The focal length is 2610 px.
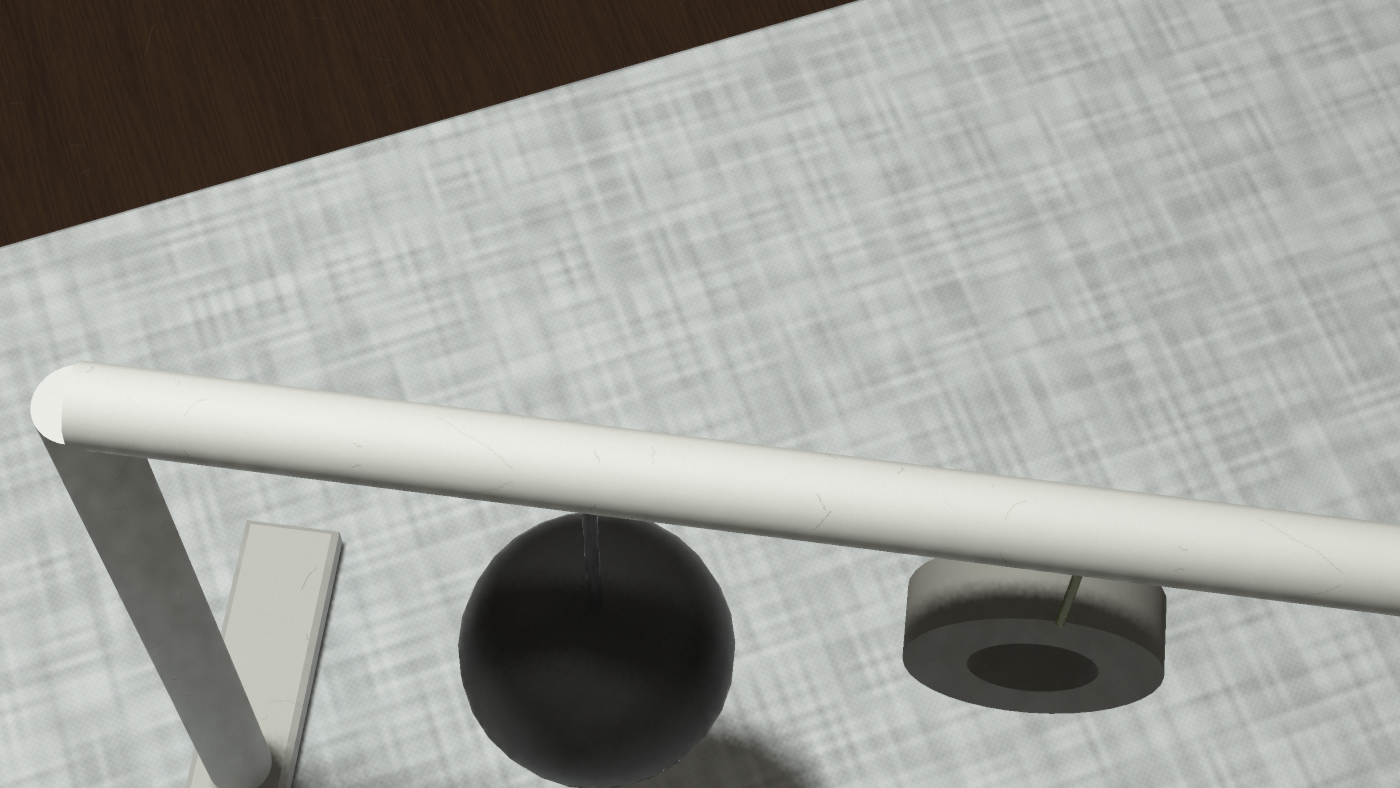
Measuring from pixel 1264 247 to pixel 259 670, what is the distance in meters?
0.36

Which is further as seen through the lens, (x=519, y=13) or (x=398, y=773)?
(x=519, y=13)

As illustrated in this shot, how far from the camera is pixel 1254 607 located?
0.83 m

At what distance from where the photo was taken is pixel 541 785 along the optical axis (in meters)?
0.80

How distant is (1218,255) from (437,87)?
3.458 feet

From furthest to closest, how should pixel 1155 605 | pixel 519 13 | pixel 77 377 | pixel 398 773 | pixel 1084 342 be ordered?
pixel 519 13 → pixel 1084 342 → pixel 398 773 → pixel 1155 605 → pixel 77 377

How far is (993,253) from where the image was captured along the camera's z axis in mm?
888

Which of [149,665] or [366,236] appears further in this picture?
[366,236]

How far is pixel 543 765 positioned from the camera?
650mm

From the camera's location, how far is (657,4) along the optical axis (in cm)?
189.7

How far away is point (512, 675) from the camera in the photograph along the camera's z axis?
0.64 meters

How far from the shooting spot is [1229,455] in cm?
85.5

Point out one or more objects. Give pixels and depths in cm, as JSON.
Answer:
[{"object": "ball", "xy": [601, 664], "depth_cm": 63.4}]

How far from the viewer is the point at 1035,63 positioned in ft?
3.03

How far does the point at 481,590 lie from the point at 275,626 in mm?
175

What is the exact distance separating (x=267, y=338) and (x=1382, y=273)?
0.38 m

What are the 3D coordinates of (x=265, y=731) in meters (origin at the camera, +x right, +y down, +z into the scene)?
(-0.133, 0.103, 0.796)

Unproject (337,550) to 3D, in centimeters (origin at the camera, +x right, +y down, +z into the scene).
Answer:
(-11.5, 5.0, 82.9)
